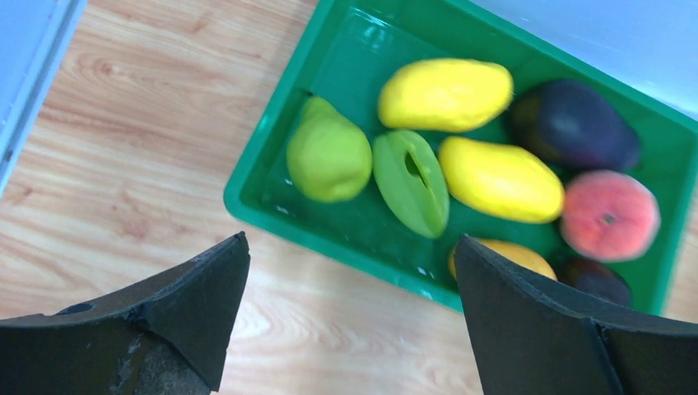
Q1. Estimate how far from the lens the pear located at (328, 155) is.
a: 26.9 centimetres
b: 14.5 centimetres
A1. a

Q2. distance from fingertips to the green tray located at (247, 177)?
a: 3.4 centimetres
b: 6.9 centimetres
c: 14.1 centimetres
d: 1.7 centimetres
A2. c

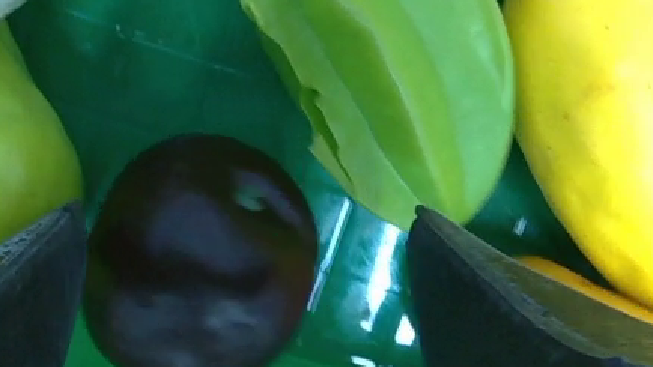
Q3. Estimate how far from the lens the dark round fruit located at (199, 257) is.
a: 21.4 centimetres
b: 13.7 centimetres
A3. b

Q4. distance from fingertips to the ridged green fruit located at (381, 39)?
a: 3.4 centimetres
b: 5.0 centimetres
A4. b

